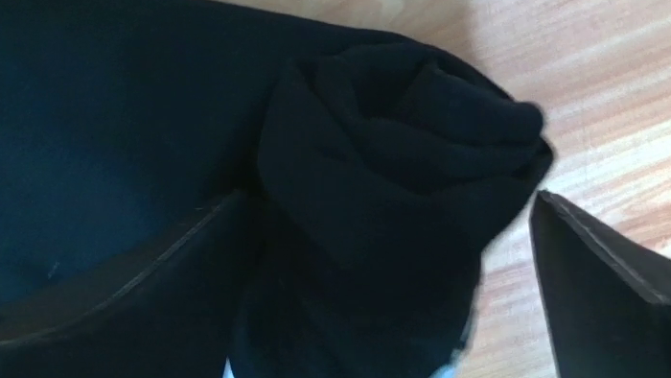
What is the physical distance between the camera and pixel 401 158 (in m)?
0.132

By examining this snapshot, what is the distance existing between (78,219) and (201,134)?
0.140ft

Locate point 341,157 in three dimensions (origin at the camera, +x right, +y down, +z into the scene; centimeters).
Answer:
(0.2, -0.7, 13.2)

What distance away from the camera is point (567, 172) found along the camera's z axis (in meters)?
0.179

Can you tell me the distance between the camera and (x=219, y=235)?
0.424 feet

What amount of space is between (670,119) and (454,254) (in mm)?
88

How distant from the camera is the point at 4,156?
15.9cm

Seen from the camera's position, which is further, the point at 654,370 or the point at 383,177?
the point at 383,177

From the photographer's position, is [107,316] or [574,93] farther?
[574,93]

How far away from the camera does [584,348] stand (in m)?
0.110

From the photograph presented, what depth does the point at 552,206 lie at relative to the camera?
130mm

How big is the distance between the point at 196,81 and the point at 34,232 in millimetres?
63

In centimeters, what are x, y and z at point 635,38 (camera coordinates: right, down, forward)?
(8.0, -4.0, 15.6)

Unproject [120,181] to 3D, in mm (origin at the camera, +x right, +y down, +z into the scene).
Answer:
(-55, -2, 164)

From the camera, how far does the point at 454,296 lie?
133 mm

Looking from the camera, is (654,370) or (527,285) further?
(527,285)

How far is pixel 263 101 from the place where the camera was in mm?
151

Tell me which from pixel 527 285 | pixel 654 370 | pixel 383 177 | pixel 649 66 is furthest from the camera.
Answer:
pixel 527 285

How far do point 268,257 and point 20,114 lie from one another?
69 mm

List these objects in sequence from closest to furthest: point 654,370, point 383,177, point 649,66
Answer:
point 654,370
point 383,177
point 649,66

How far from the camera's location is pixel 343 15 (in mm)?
150

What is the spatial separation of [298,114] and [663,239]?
0.435ft
